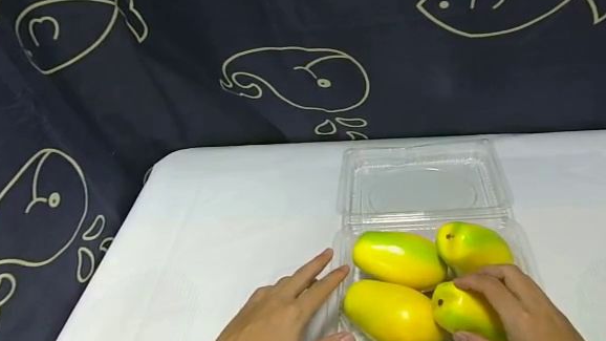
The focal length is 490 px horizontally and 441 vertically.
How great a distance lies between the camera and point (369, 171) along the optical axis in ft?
2.466

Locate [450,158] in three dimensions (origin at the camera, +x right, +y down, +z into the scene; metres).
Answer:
(0.223, -0.020, 0.731)

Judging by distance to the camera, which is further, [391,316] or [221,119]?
[221,119]

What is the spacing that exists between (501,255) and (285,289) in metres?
0.237

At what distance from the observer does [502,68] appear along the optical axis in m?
0.611

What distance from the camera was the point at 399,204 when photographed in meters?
0.702

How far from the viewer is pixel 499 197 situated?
670mm

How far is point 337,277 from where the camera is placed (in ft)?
1.834

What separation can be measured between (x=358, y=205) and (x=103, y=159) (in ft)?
1.282

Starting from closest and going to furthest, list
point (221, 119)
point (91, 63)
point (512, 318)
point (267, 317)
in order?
point (512, 318)
point (267, 317)
point (91, 63)
point (221, 119)

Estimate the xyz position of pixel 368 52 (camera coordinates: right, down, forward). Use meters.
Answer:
(0.084, -0.169, 0.616)

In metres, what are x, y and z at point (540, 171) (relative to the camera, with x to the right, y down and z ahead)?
(0.339, 0.004, 0.681)

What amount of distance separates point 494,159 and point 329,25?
1.101 feet

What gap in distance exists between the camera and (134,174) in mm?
887

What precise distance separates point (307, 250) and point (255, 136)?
0.868 feet

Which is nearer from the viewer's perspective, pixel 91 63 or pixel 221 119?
pixel 91 63

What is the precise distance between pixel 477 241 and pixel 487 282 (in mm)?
77

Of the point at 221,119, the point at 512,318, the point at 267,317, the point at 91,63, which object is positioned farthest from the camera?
the point at 221,119

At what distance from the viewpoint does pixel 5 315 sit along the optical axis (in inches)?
23.40

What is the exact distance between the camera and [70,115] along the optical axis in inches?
27.24

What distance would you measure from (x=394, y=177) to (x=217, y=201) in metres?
0.267

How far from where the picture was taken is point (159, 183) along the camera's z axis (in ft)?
2.739
